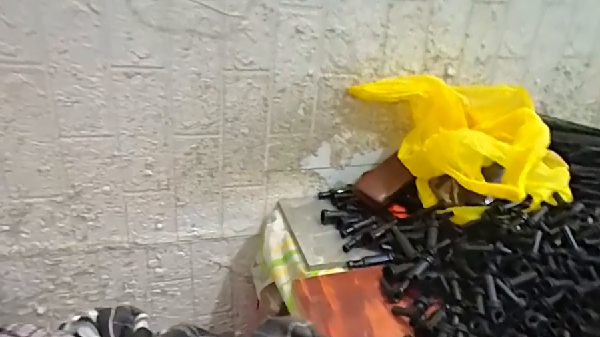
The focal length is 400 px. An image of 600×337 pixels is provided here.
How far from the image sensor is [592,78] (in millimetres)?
817

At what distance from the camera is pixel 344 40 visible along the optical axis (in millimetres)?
630

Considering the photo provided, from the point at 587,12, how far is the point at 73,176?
941 mm

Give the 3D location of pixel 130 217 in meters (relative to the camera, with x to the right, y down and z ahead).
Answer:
(-0.289, 0.083, 0.676)

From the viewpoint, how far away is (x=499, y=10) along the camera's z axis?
2.259ft

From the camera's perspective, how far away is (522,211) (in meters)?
0.578

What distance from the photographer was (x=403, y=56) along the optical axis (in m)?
0.658

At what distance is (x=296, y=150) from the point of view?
704 mm

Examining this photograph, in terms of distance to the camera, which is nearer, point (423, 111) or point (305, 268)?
point (305, 268)

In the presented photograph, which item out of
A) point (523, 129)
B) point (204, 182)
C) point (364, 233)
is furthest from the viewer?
point (204, 182)

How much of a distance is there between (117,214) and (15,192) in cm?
14.7

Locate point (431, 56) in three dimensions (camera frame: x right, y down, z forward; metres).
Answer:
(0.224, -0.192, 0.678)

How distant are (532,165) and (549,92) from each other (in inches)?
14.45

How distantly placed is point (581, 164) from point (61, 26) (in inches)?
33.08

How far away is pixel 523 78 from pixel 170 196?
69.5 cm

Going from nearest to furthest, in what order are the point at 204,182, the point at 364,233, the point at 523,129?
the point at 523,129
the point at 364,233
the point at 204,182

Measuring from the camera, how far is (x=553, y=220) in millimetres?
546

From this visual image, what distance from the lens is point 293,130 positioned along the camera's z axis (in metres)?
0.686

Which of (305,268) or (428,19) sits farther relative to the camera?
(428,19)

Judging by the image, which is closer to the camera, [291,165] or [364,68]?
[364,68]

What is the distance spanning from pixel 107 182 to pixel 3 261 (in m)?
0.217

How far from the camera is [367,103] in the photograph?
0.682 m

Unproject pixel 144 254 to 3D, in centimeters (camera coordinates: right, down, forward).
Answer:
(-27.7, 15.3, 70.7)
